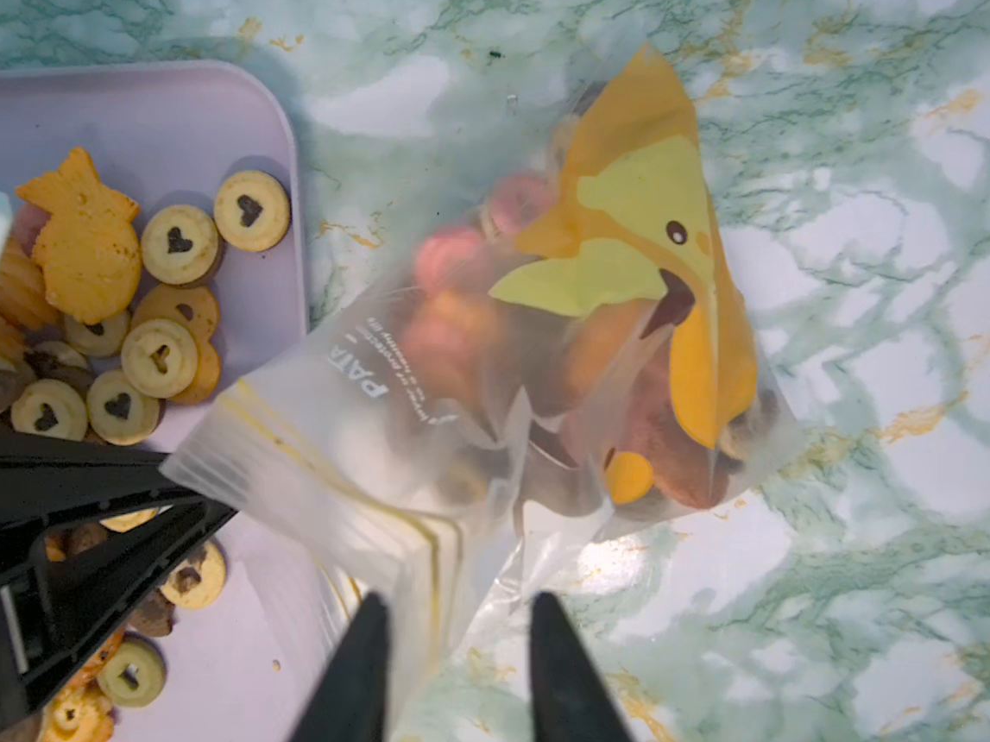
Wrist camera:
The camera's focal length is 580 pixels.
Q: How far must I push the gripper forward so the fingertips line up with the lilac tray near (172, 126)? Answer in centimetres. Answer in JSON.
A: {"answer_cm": 17.7}
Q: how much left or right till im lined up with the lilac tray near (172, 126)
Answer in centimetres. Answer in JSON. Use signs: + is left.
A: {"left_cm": 11.3}
